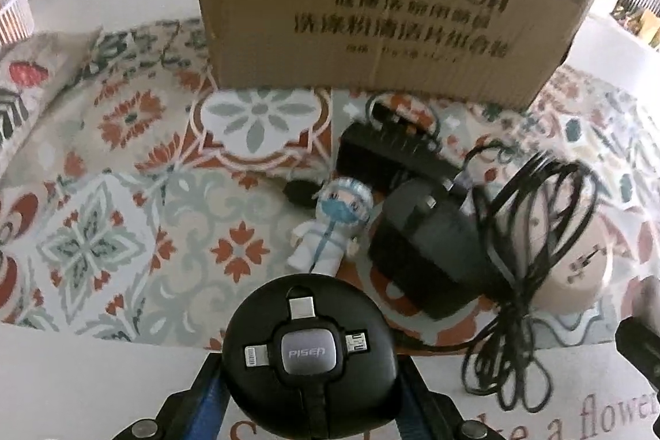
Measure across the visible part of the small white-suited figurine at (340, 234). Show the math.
Real size ≈ 2.3 cm
Endpoints: (315, 217), (357, 246)
Size in the image = √((357 − 315)² + (246 − 217)²) = 51 px
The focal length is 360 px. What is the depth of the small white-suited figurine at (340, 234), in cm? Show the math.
Distance from the camera = focal length × real size ÷ size in the image = 360 × 2.3 ÷ 51 = 16.2 cm
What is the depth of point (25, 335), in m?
0.154
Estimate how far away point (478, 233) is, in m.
0.122
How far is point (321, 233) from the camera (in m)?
0.157
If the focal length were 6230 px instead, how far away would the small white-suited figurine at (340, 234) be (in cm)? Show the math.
Distance from the camera = focal length × real size ÷ size in the image = 6230 × 2.3 ÷ 51 = 281.0 cm
